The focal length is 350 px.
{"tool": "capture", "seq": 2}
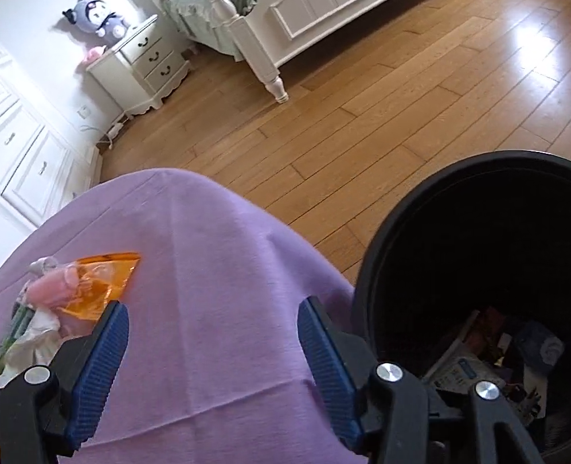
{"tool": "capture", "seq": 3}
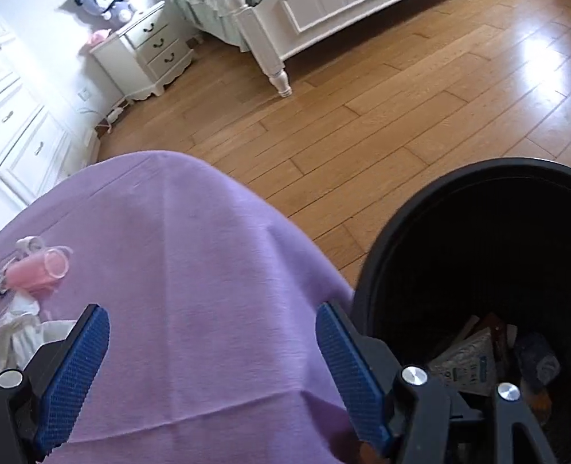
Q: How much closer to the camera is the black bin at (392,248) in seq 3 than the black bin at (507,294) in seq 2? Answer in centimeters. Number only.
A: 12.9
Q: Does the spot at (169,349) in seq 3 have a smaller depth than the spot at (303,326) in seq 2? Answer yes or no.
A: no
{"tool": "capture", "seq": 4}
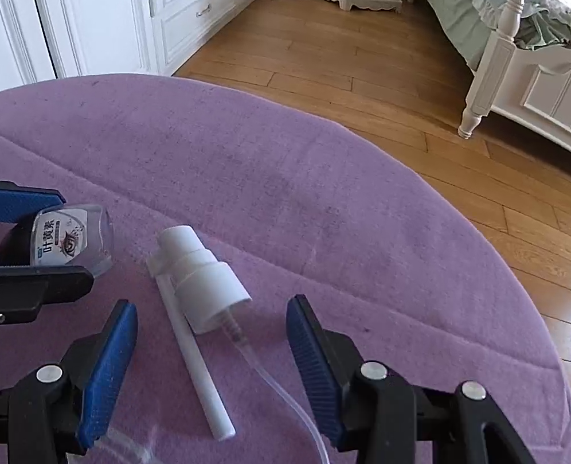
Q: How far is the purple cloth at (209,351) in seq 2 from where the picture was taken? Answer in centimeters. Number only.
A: 17.0
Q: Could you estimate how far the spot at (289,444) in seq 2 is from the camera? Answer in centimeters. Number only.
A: 12.7
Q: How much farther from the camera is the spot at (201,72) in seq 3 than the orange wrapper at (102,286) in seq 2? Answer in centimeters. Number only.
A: 204.9
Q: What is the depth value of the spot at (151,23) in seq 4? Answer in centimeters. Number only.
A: 90.3
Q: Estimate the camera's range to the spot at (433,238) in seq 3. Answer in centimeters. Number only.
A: 31.5
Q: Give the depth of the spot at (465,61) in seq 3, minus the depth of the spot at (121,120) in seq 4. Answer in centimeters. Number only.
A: 96.3
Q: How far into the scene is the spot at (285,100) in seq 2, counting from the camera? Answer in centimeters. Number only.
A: 152.7
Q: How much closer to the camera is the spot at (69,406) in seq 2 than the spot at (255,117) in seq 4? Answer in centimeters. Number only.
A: 12.9
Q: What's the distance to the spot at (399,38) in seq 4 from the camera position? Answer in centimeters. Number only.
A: 178.3
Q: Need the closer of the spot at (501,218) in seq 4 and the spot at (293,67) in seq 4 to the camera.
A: spot at (501,218) in seq 4
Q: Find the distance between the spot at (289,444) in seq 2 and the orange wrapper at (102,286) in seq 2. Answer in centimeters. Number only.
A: 17.6
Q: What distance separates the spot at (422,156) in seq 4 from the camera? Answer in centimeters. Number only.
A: 110.4
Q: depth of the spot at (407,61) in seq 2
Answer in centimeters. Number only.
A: 127.9
